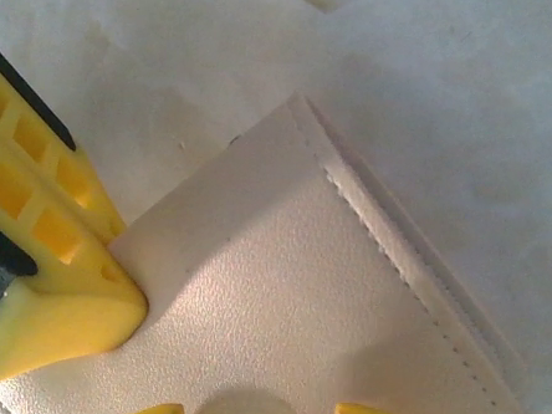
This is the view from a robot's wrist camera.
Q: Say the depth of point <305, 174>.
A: 0.089 m
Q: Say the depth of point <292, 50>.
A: 0.120 m
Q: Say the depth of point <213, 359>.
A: 0.101 m
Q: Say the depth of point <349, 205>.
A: 0.087 m
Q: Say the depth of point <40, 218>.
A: 0.087 m
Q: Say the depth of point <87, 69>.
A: 0.143 m
